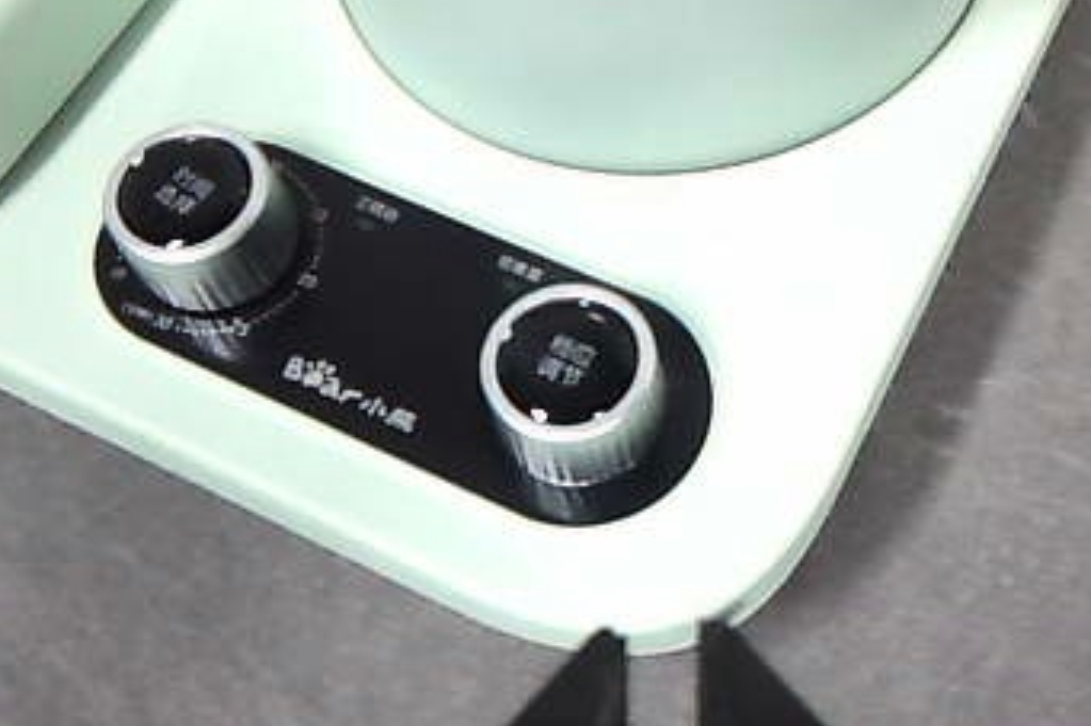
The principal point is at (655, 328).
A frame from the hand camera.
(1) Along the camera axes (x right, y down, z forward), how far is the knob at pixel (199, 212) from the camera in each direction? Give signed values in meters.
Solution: (-0.089, -0.023, 0.282)
